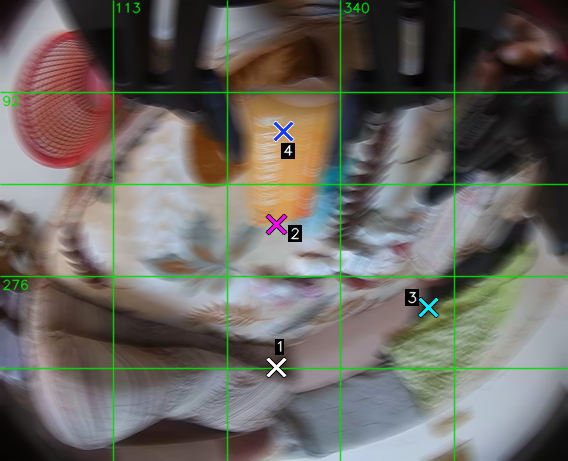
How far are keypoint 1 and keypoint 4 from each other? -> 80.7 centimetres
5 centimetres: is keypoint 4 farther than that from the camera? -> yes
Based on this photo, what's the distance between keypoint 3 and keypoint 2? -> 66.9 centimetres
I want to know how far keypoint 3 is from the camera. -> 57.9 centimetres
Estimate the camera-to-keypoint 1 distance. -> 64.8 centimetres
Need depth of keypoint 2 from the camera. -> 24.6 centimetres
